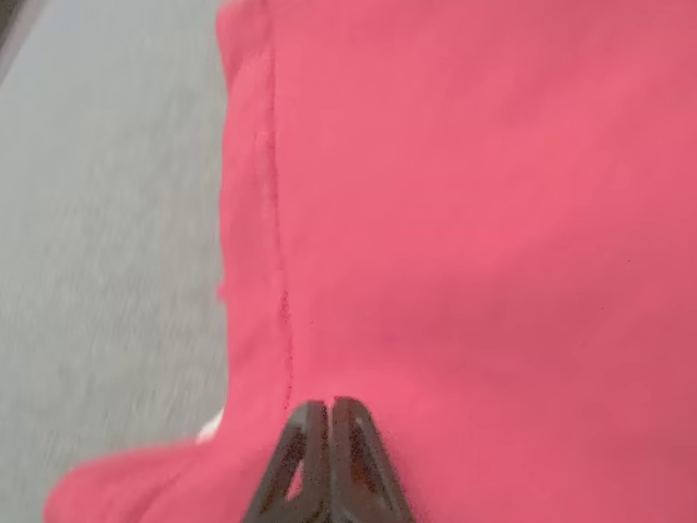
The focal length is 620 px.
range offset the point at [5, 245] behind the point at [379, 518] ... 25.2 cm
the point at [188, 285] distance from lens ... 19.9 cm
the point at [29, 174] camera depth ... 34.5 cm
